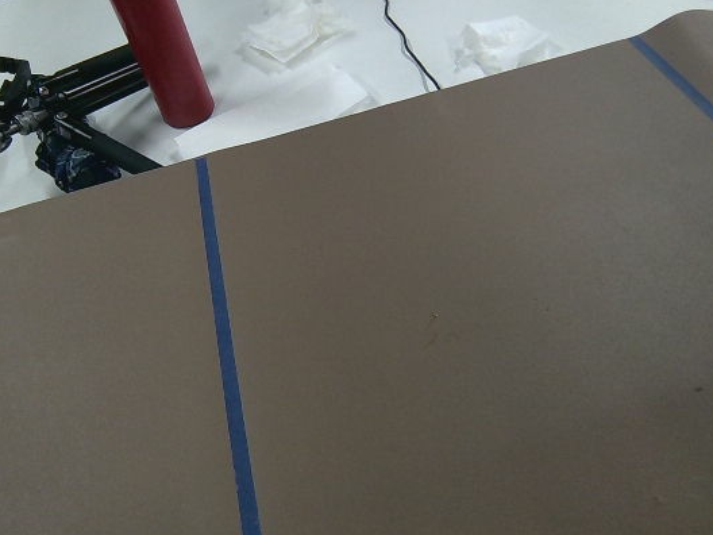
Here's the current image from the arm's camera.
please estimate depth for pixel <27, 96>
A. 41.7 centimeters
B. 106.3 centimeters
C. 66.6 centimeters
C. 66.6 centimeters
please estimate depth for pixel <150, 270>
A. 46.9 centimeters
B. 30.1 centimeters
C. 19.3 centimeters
A. 46.9 centimeters
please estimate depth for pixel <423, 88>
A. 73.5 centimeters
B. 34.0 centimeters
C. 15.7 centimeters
A. 73.5 centimeters
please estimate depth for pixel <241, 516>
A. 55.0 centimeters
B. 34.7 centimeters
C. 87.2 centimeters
B. 34.7 centimeters
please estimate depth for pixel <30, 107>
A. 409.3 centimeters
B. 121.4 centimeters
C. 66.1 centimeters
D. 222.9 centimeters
C. 66.1 centimeters
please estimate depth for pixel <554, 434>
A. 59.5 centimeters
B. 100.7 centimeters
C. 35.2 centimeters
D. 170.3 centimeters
C. 35.2 centimeters
